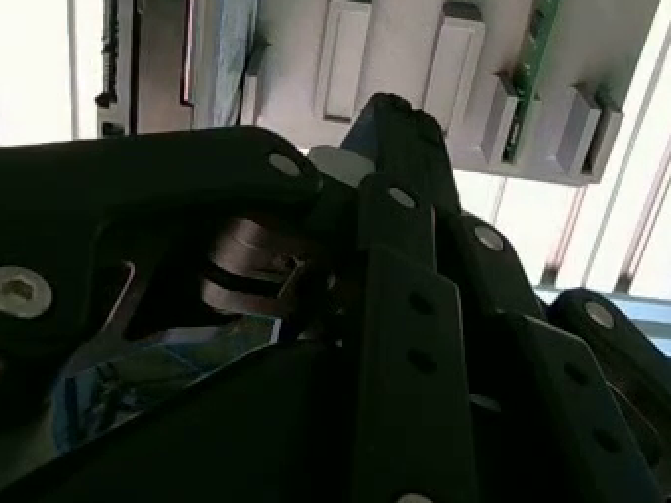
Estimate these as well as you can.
From the camera's point of view, which is nearer: point x=28, y=500 or point x=331, y=347? Use a full sentence. -> The nearer to the camera, of point x=28, y=500 and point x=331, y=347, is point x=28, y=500.
Work out whether point x=289, y=282 or point x=295, y=16 is the more distant one. Use a full sentence. -> Of the two, point x=289, y=282 and point x=295, y=16, the farther is point x=295, y=16.
Please estimate how far point x=28, y=500 lies from point x=295, y=16. Use a full sentence. -> The direct distance between point x=28, y=500 and point x=295, y=16 works out to 28.4 centimetres.
Which one is farther, camera-wise: point x=440, y=26 or point x=56, y=181? Use a full sentence. -> Between point x=56, y=181 and point x=440, y=26, the one that lies farther from the camera is point x=440, y=26.
